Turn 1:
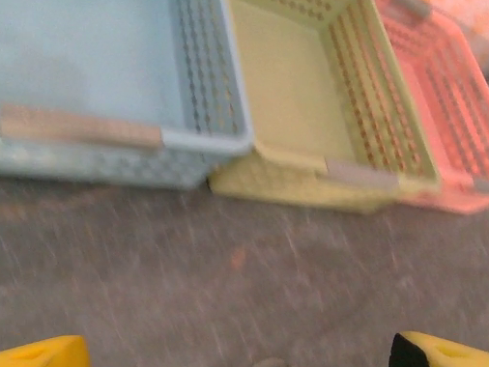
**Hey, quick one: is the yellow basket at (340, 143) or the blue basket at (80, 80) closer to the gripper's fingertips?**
the blue basket

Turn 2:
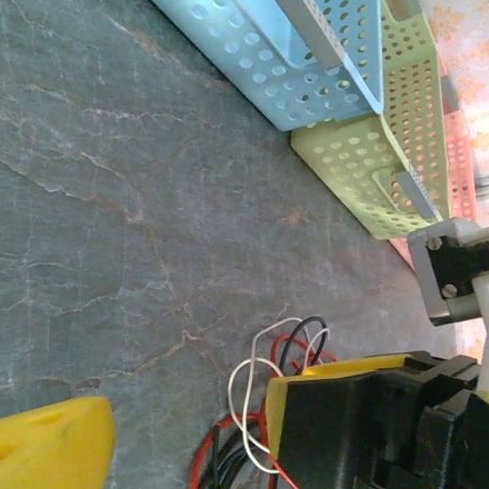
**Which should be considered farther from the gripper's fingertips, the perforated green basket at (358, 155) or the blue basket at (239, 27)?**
the perforated green basket

